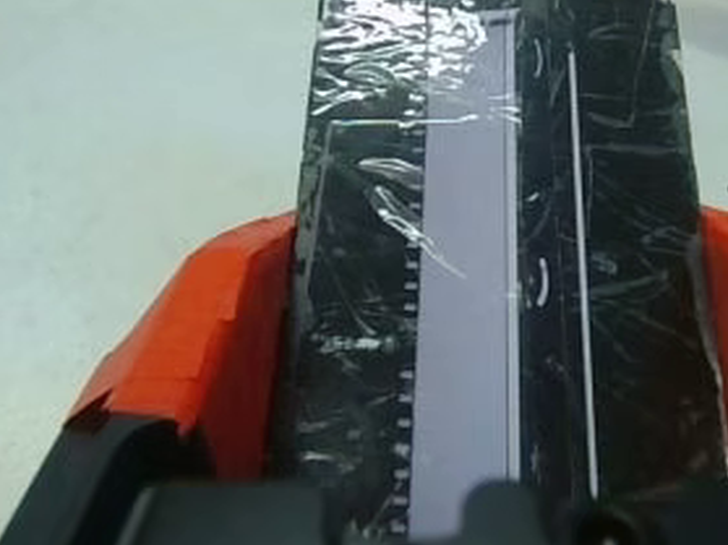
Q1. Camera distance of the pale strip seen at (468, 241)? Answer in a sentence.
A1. The z-distance from the camera to the pale strip seen at (468, 241) is 11.4cm.

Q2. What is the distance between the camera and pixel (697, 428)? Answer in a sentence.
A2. The camera sees pixel (697, 428) at a depth of 9.8cm.

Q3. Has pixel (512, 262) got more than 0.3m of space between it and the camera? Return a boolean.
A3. False

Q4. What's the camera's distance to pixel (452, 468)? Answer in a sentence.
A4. Pixel (452, 468) sits 9.9cm from the camera.

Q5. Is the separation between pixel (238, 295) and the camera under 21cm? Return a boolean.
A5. True

